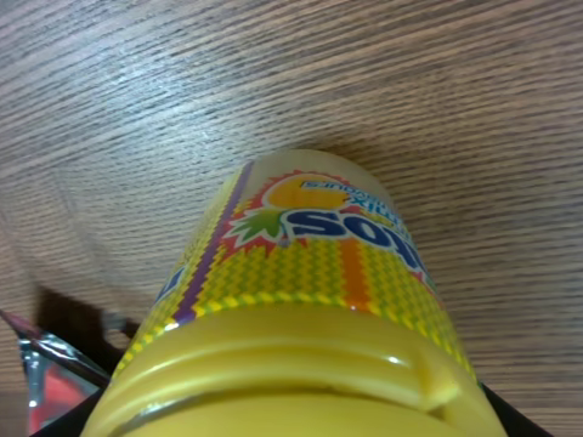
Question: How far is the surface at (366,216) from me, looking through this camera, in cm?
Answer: 7.8

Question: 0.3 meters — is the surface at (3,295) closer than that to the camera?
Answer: Yes.

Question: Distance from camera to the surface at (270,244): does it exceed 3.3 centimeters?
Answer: Yes.

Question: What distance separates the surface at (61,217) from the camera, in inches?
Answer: 5.9

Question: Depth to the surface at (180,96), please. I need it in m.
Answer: 0.121

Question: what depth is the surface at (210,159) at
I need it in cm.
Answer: 12.7

